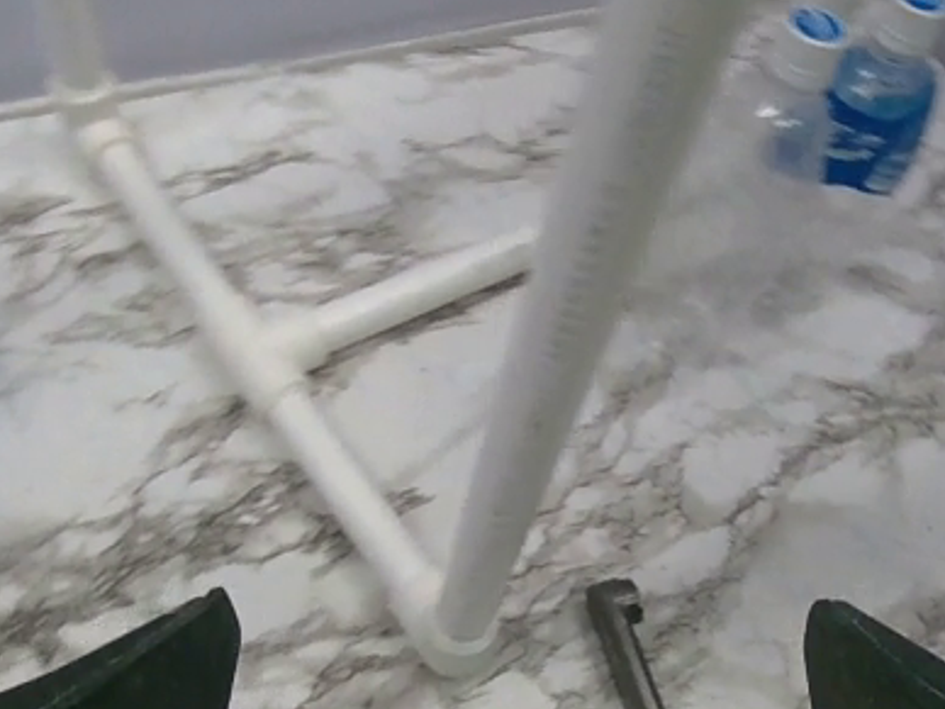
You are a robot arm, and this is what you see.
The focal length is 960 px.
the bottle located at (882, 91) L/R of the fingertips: Right.
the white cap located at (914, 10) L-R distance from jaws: 0.172 m right.
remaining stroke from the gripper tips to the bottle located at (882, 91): 0.384 m.
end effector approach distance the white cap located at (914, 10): 0.378 m.
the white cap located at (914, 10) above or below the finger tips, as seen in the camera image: Above.
